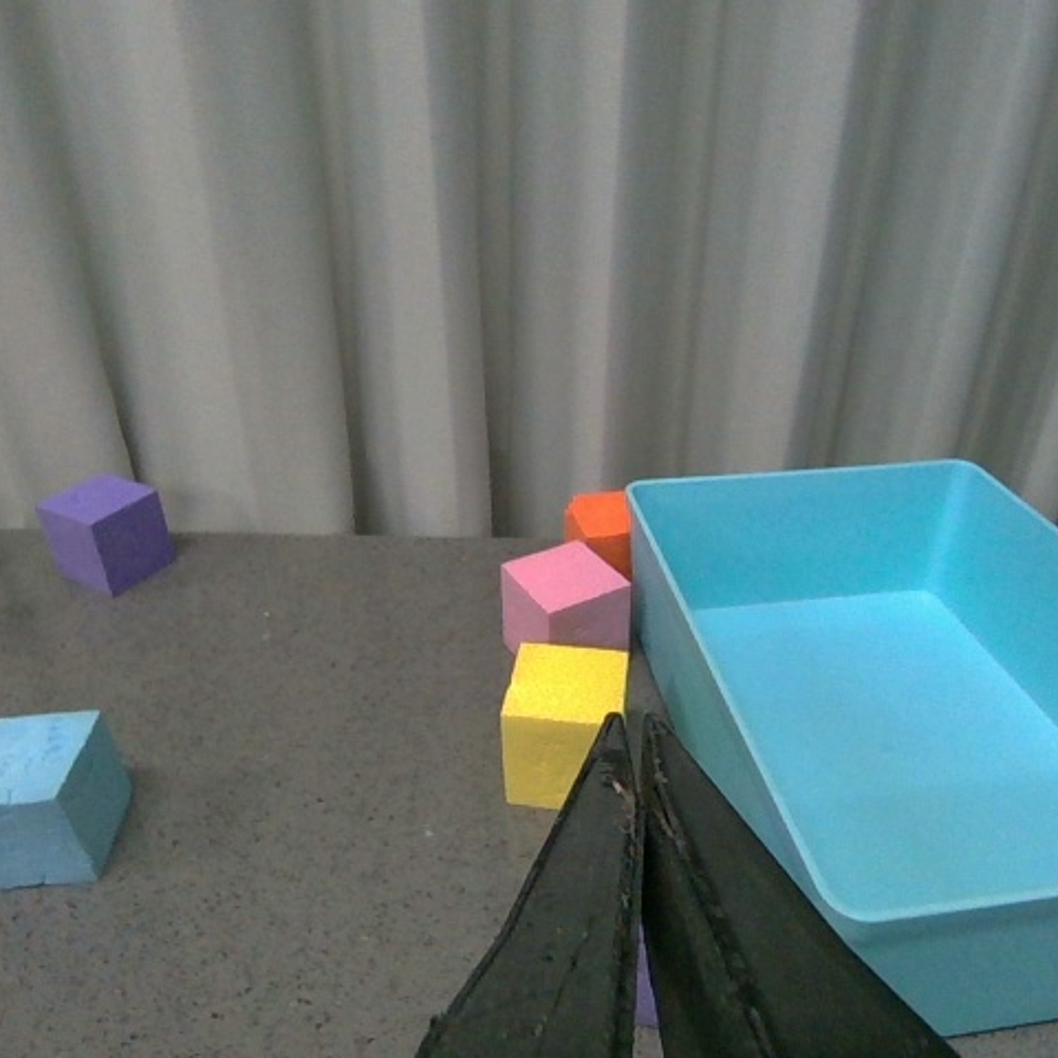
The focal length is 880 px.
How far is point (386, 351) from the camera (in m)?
0.662
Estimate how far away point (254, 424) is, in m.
0.660
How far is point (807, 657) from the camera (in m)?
0.564
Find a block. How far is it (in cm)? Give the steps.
Pixel: (23, 810)
Edges: (20, 716), (35, 885)
Span in the image = sqrt((35 - 20)**2 + (885 - 716)**2) = 170 px
True span ~ 8.0 cm
Depth = focal length * true span / span in the image = 880 * 8.0 / 170 = 41.4 cm
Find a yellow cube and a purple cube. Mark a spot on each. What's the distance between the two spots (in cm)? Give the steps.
Yellow cube: at (563, 693), depth ~ 43.5 cm
Purple cube: at (106, 530), depth ~ 61.5 cm
Offset in the image plane ~ 32.6 cm
Depth offset = 61.5 - 43.5 = 18.0 cm
Straight-line distance = sqrt(offset in the image plane**2 + depth offset**2) = sqrt(32.6**2 + 18.0**2) = 37.2 cm
